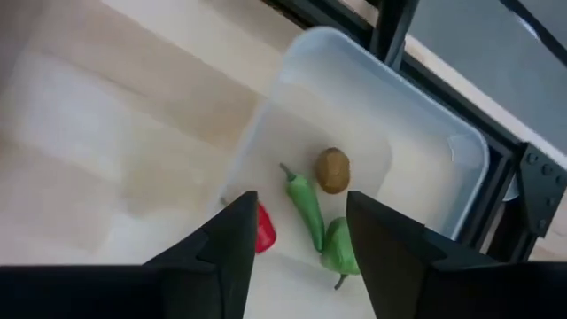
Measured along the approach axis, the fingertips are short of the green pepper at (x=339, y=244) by 6 cm.
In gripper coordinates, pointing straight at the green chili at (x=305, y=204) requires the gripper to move down.
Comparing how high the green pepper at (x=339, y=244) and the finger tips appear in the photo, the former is lower.
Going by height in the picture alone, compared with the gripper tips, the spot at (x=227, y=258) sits lower.
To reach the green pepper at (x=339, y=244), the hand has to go right.
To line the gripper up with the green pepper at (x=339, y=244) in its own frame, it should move 3 cm right and 6 cm down.
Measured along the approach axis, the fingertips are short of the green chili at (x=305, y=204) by 7 cm.
